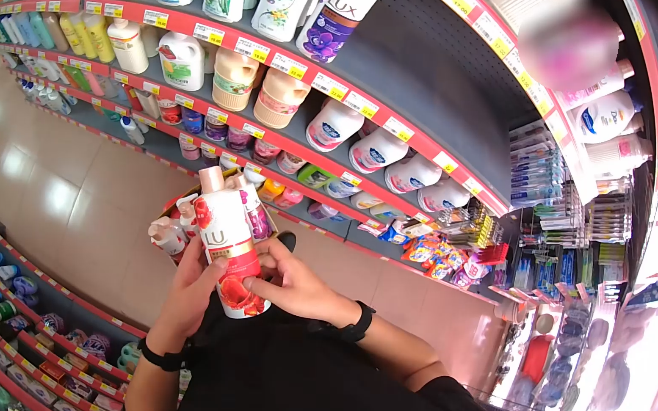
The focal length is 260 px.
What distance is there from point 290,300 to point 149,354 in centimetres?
22.2

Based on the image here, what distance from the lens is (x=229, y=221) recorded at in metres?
0.315

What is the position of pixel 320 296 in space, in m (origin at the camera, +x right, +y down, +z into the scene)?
(-0.010, 0.120, 0.331)

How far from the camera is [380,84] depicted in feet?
1.646

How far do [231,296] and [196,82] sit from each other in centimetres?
53.3

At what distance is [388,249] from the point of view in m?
1.565

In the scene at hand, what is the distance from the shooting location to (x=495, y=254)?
140.7cm

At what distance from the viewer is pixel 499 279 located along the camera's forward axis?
156.8 cm

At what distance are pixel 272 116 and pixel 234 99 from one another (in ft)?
0.370

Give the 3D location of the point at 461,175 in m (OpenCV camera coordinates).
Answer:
(0.309, -0.071, 0.546)

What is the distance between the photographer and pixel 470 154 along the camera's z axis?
0.614 meters

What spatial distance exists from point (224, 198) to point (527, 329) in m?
3.272

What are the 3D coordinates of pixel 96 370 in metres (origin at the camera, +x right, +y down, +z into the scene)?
(-0.843, 0.606, 0.508)

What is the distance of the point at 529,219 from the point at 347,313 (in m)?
1.098

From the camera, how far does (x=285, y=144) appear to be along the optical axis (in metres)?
0.771

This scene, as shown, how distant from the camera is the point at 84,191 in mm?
974

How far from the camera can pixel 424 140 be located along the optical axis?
490 mm

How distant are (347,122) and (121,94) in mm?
836
